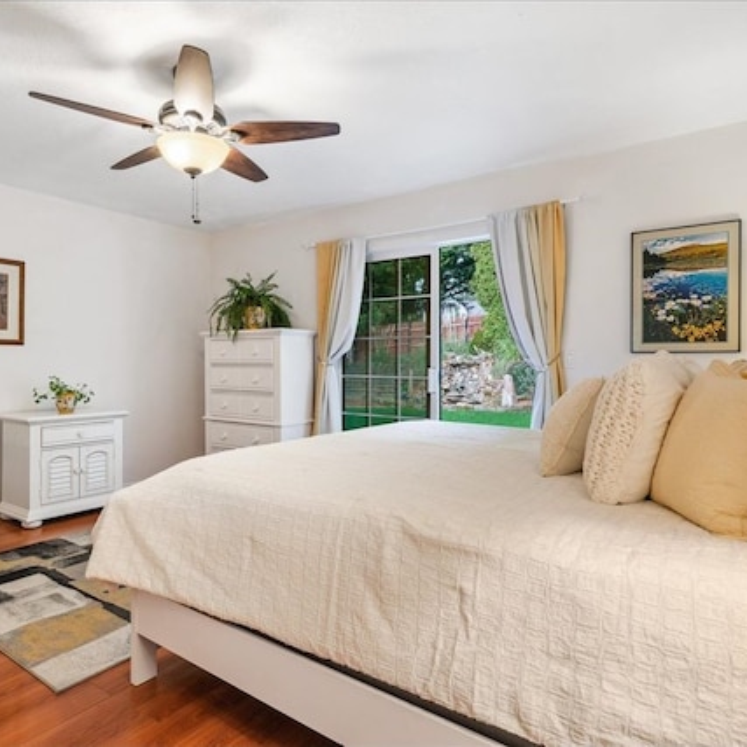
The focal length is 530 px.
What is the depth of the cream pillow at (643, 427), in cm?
134.2
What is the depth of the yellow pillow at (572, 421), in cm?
168.7
